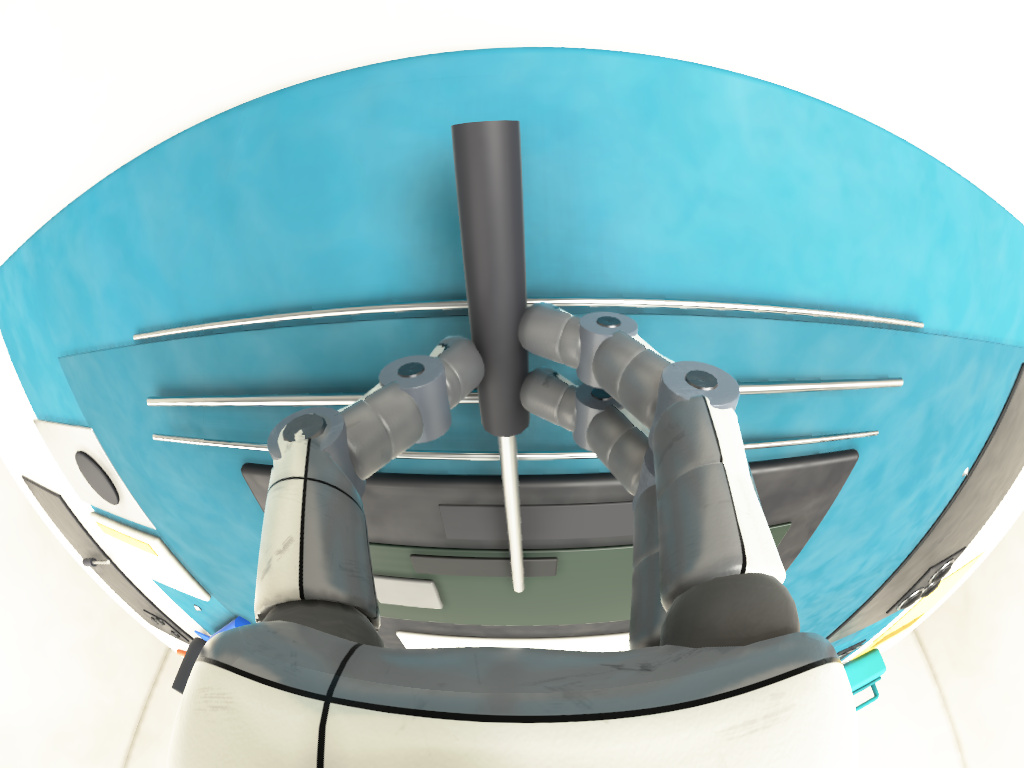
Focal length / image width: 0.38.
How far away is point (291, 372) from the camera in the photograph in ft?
0.555

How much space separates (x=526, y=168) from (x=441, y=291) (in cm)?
5.8

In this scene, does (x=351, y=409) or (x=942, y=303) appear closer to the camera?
(x=351, y=409)

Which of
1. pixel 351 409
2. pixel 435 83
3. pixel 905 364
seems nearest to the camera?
pixel 351 409

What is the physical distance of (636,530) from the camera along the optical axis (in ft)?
0.263

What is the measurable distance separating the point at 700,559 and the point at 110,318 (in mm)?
307

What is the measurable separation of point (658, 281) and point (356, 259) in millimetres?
121

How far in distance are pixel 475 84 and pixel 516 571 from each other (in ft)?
0.760

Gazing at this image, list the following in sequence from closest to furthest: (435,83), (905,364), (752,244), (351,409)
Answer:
1. (351,409)
2. (435,83)
3. (752,244)
4. (905,364)

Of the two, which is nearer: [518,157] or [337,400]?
[518,157]

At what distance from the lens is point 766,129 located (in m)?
0.110

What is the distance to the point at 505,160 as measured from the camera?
0.286 ft

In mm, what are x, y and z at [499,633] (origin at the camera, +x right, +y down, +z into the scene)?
(-11, 211, 288)

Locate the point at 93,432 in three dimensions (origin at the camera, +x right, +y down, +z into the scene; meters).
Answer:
(-0.370, 0.043, 0.204)

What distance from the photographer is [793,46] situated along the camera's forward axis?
0.095 m

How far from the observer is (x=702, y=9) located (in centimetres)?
9.4

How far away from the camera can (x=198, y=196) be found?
12.5cm

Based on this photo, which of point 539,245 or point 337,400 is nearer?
point 539,245

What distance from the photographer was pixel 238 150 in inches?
4.60

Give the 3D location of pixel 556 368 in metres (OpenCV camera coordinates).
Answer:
(0.019, -0.007, 0.165)

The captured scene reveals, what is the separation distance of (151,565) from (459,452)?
484mm

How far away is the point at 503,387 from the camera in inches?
4.93

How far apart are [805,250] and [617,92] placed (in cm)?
10.5
